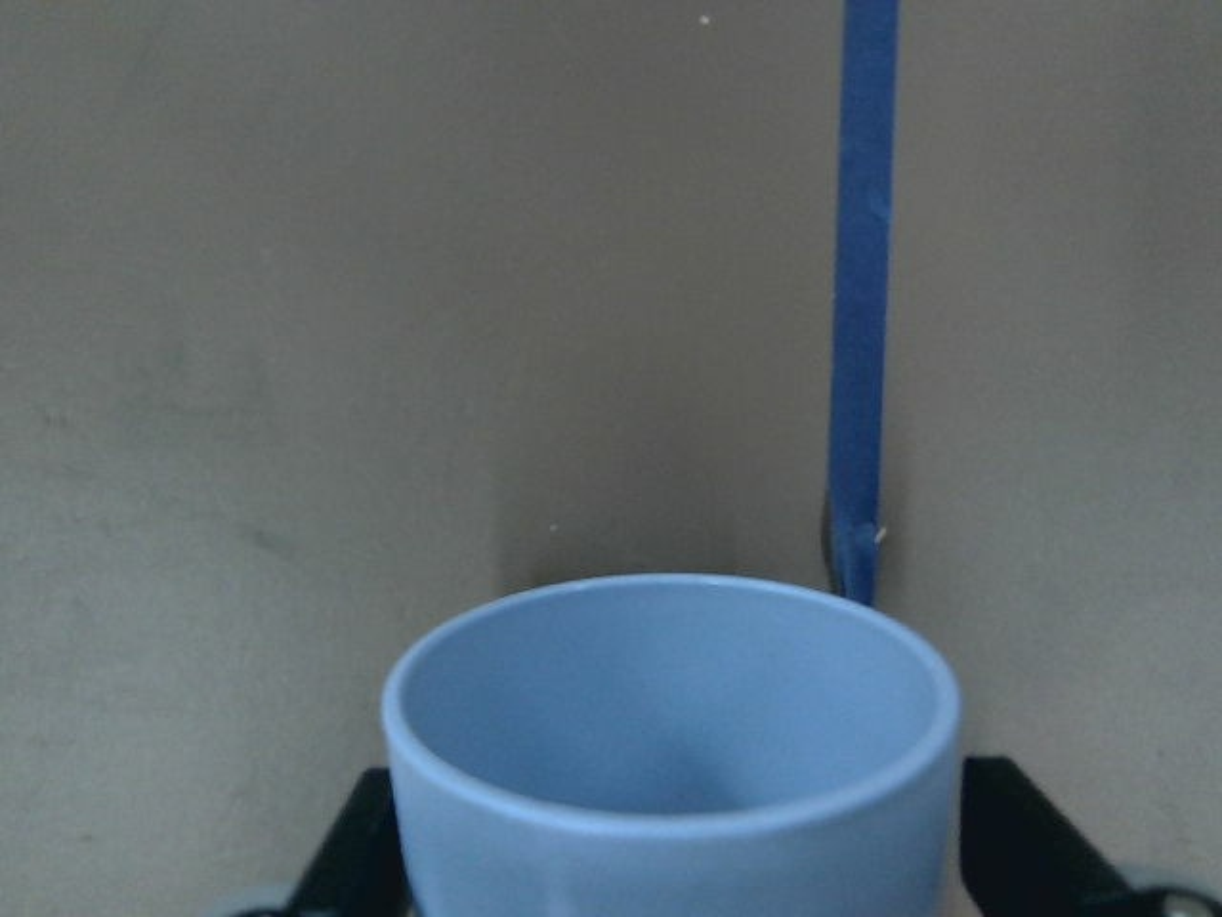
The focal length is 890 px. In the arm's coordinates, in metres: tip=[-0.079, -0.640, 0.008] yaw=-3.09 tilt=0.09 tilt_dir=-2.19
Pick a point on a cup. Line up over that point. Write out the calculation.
Cup: pixel (659, 744)
Going straight down, the gripper lands at: (680, 777)
Error right in the picture ≈ -0.004 m
Error up in the picture ≈ 0.006 m
Picture right, in the arm's axes = (cos(yaw), sin(yaw)) = (cos(-3.09), sin(-3.09)) = (-0.999, -0.052)
Picture up, in the arm's axes = (-sin(yaw), cos(yaw)) = (0.052, -0.999)
Move = error right * picture right + error up * picture up = -0.004 * (-0.999, -0.052) + 0.006 * (0.052, -0.999) = (0.004, -0.006) m
Target = tip + move = (-0.079, -0.640) + (0.004, -0.006) = (-0.075, -0.646) m
Length of the move = sqrt(0.004^2 + (-0.006)^2) = 0.007 m
Already lined up (within 0.02 m)? 0.007 < 0.02, so yes
